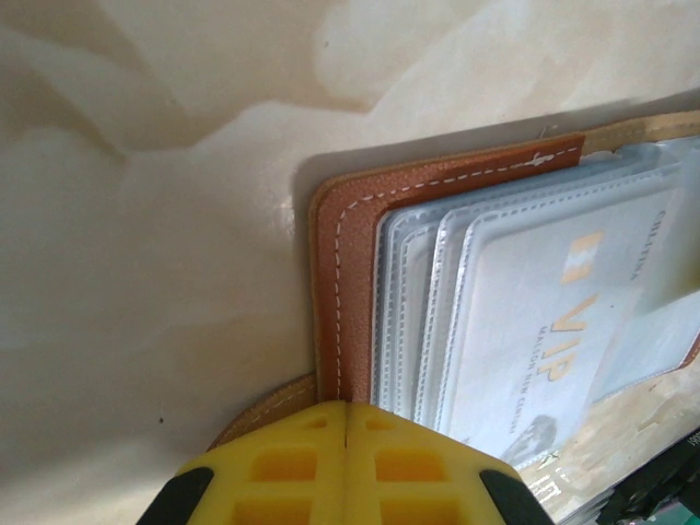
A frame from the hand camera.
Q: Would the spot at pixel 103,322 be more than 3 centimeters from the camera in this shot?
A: yes
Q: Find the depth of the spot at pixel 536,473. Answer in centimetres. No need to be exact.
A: It's 19 centimeters away.
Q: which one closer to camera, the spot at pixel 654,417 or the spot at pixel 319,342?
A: Going with the spot at pixel 319,342.
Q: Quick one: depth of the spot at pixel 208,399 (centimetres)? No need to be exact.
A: Roughly 8 centimeters.
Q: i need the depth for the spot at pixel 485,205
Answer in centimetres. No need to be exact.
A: That's 7 centimeters.
